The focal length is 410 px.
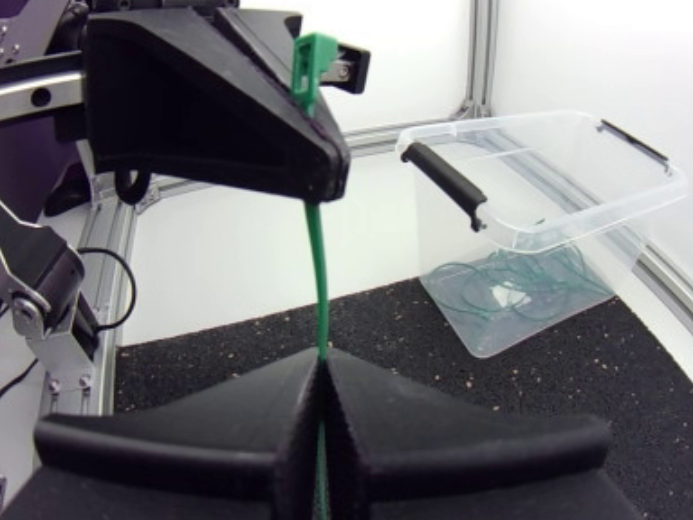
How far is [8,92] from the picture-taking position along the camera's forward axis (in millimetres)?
83

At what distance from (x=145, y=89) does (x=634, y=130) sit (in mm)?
620

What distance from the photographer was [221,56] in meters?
0.08

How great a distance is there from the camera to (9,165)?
141.1 cm

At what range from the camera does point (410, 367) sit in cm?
38.7

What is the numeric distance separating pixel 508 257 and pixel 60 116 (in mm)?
302

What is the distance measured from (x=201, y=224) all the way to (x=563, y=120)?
1.746 ft

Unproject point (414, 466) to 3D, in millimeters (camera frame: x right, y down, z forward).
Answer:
(7, 21, 38)

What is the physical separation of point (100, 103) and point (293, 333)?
35.0 centimetres

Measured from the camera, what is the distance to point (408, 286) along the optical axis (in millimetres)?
474

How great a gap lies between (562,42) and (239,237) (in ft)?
2.00

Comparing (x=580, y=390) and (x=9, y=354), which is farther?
(x=9, y=354)

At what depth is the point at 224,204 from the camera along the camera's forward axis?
2.097ft

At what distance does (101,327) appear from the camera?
369 millimetres

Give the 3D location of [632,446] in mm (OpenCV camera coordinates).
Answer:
(273, 178, 289)

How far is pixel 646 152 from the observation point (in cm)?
36.1

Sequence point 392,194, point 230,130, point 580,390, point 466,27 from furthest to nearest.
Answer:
point 466,27
point 392,194
point 580,390
point 230,130

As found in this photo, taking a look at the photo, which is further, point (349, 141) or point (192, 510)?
point (349, 141)

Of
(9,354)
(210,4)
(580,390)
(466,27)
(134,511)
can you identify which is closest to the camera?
(134,511)

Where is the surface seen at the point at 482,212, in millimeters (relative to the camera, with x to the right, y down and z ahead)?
(94, -32, 271)

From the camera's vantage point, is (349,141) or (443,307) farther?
(349,141)

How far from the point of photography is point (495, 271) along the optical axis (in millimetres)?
310

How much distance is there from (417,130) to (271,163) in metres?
0.33
